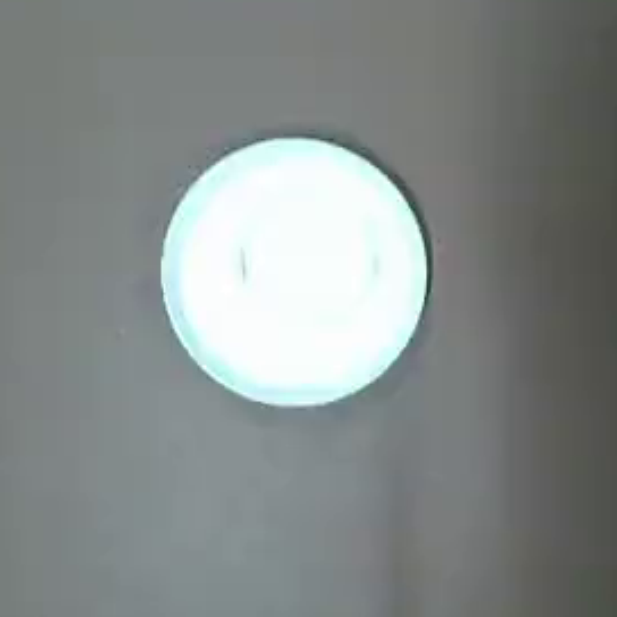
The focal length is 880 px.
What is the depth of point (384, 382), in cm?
63.8
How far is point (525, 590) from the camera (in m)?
0.653
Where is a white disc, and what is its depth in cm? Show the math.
Position in the image: (293, 266)
Edges: (162, 272), (427, 272)
Size in pixels = 427 − 162 = 265 px
Physical size ≈ 18.8 cm
Depth = focal length × physical size / size in pixels = 880 × 18.8 / 265 = 62.4 cm
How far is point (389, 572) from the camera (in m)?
0.655
